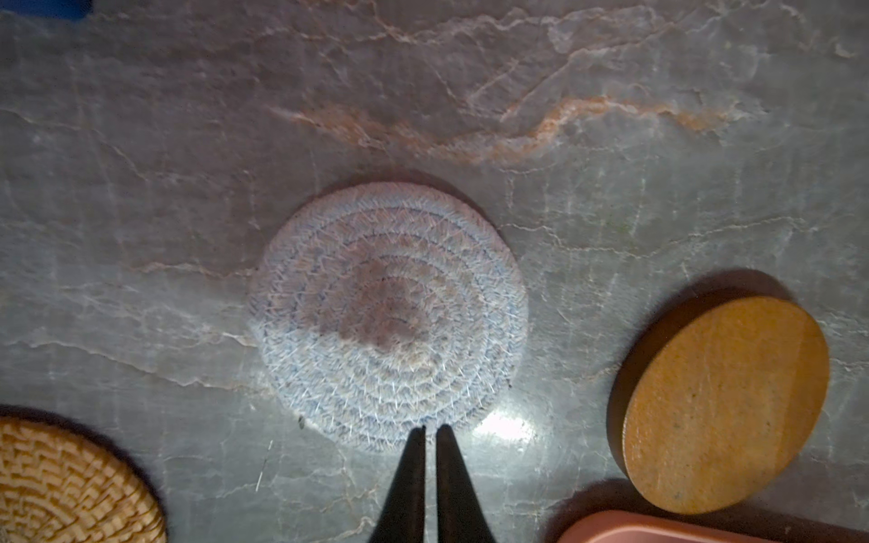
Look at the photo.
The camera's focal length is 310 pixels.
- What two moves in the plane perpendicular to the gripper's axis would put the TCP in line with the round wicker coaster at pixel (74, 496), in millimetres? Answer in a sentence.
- To line the gripper up with the round wicker coaster at pixel (74, 496) in its own frame, it should move 138 millimetres left and 39 millimetres down.
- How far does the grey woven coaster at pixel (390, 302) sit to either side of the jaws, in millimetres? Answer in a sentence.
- The lateral offset of the grey woven coaster at pixel (390, 302) from the gripper fingertips is 15 millimetres left.
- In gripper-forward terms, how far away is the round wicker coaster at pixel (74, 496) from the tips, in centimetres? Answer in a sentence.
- The approach-axis offset between the TCP and the round wicker coaster at pixel (74, 496) is 1.0 centimetres.
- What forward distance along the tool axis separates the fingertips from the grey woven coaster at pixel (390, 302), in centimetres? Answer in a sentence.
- In the gripper's forward direction, the gap from the tips to the grey woven coaster at pixel (390, 302) measures 4.3 centimetres.
